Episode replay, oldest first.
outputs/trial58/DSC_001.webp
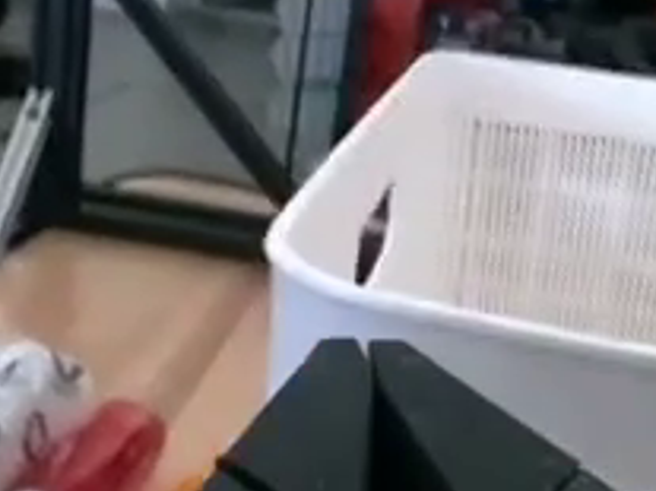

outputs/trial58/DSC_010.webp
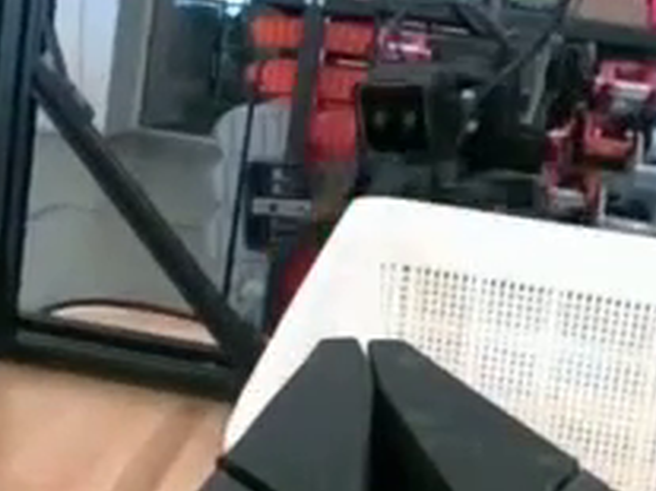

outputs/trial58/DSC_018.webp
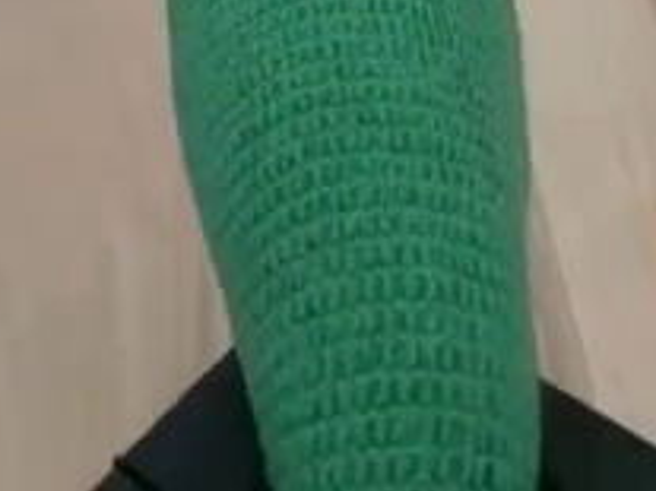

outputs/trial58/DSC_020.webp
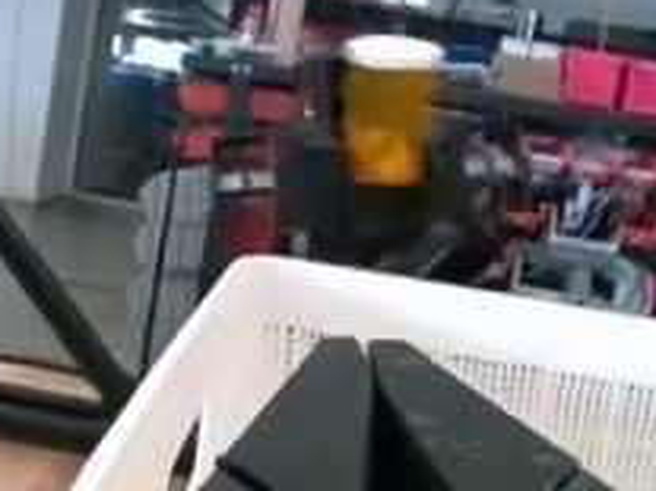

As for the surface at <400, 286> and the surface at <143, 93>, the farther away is the surface at <143, 93>.
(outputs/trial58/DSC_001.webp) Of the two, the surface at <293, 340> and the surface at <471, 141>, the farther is the surface at <471, 141>.
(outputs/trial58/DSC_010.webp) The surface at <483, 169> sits 25 inches from the camera.
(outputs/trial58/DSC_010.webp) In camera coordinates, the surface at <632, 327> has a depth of 17 inches.
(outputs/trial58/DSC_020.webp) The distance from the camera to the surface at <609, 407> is 17 inches.
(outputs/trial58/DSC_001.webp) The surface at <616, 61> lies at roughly 22 inches from the camera.
